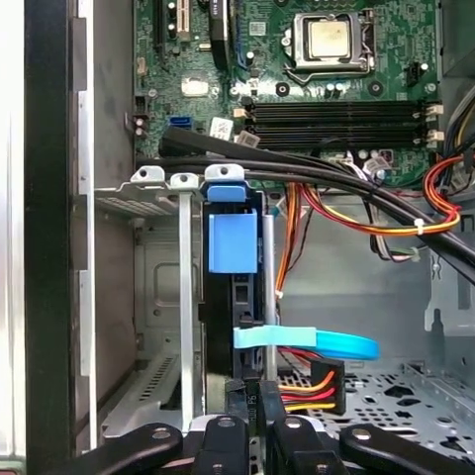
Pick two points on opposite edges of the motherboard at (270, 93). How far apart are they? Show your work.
True span ≈ 24.3 cm
Endpoints: (136, 93), (437, 93)
Span in pixels = 437 - 136 = 301 px
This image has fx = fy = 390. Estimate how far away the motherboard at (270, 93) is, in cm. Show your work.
Depth = focal length * true span / span in pixels = 390 * 24.3 / 301 = 31.5 cm
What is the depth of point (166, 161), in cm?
26.3
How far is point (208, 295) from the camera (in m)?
0.177
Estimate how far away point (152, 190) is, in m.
0.197
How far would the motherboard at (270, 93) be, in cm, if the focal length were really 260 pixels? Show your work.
Depth = focal length * true span / span in pixels = 260 * 24.3 / 301 = 21.0 cm
